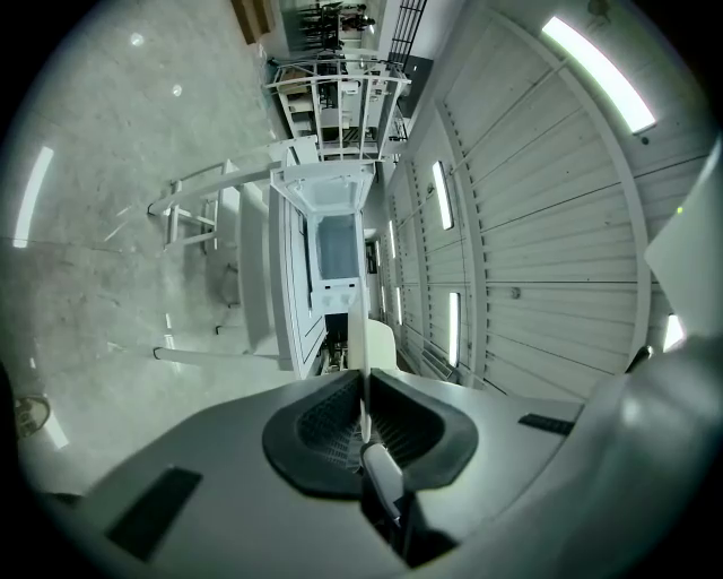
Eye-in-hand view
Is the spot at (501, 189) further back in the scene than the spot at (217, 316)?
Yes
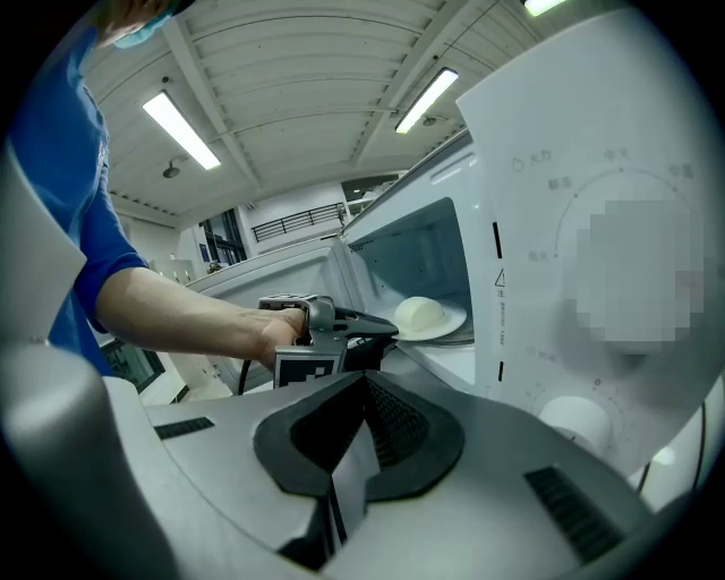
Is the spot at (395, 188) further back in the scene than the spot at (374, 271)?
No
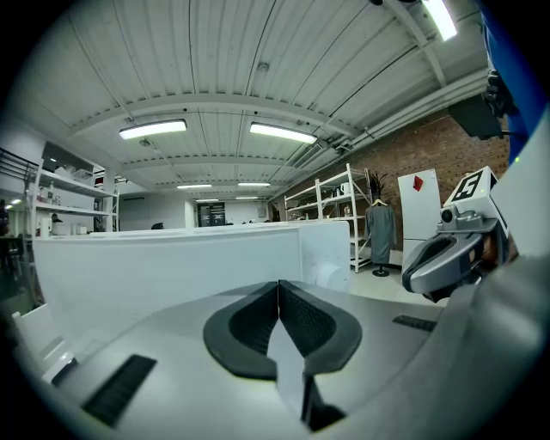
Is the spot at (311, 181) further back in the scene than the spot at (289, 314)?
Yes
